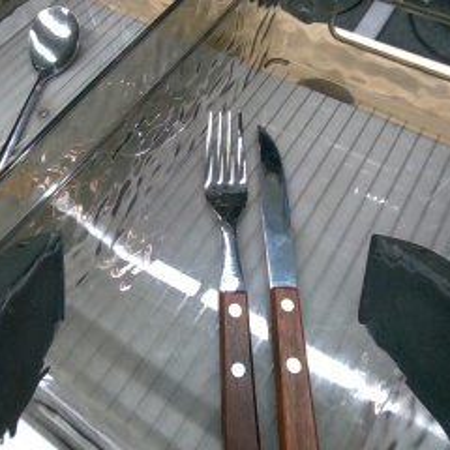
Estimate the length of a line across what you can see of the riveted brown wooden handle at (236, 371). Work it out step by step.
Real span ≈ 1.3 cm
Edges: (222, 372), (251, 370)
Apparent span = sqrt((251 - 222)^2 + (372 - 370)^2) = 29 px
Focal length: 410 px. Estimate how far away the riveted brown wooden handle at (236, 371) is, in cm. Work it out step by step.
Distance = focal length * real span / apparent span = 410 * 1.3 / 29 = 18.4 cm
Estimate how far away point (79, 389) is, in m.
0.188
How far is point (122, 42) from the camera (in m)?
0.298
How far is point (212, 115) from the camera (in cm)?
25.4
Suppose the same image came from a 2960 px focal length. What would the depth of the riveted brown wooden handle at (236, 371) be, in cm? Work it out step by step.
Distance = focal length * real span / apparent span = 2960 * 1.3 / 29 = 132.7 cm
